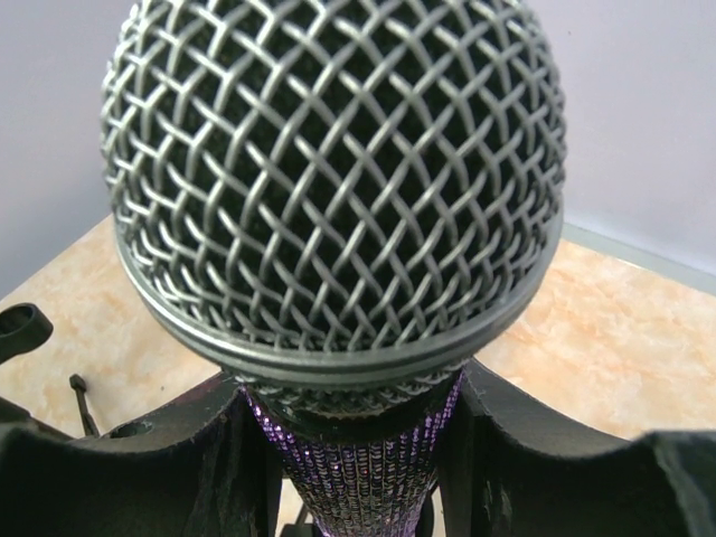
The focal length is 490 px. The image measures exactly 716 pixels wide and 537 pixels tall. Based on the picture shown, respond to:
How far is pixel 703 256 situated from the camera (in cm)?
43.2

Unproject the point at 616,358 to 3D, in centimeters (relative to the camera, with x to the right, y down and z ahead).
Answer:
(21.6, 7.5, 39.4)

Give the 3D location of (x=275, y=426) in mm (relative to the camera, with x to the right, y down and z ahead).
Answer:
(-13, 25, 76)

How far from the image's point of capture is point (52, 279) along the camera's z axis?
0.627 metres

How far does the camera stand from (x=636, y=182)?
42.7 cm

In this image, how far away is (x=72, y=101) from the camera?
64.4cm

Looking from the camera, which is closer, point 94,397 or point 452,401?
point 452,401

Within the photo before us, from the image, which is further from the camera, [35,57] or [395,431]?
[35,57]

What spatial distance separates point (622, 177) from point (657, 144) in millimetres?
47

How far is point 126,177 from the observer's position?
0.192 ft

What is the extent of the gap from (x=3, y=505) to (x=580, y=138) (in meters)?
0.480

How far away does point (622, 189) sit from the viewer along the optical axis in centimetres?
44.1

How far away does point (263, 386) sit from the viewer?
65mm

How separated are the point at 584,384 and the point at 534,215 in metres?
0.379

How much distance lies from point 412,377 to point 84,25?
0.734 meters

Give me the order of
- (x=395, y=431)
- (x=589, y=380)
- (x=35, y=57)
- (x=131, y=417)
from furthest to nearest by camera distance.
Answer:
(x=35, y=57) → (x=131, y=417) → (x=589, y=380) → (x=395, y=431)

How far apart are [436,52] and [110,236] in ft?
2.269

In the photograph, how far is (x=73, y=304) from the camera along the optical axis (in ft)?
1.929

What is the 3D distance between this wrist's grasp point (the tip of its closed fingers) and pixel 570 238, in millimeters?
412

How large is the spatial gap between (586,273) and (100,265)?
570 mm

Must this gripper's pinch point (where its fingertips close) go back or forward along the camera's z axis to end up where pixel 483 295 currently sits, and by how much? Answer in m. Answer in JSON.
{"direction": "back", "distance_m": 0.088}

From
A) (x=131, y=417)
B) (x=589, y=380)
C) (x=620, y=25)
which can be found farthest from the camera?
(x=131, y=417)

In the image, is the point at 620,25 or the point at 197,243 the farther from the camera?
the point at 620,25

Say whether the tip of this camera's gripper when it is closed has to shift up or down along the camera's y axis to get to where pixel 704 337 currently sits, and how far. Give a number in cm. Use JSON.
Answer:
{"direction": "down", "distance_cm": 3.5}

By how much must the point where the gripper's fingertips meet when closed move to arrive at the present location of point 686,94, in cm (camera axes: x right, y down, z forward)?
(24.3, -15.1, 19.9)

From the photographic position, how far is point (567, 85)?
406 millimetres

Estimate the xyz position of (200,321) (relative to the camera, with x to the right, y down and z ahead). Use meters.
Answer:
(-0.020, 0.007, 0.061)
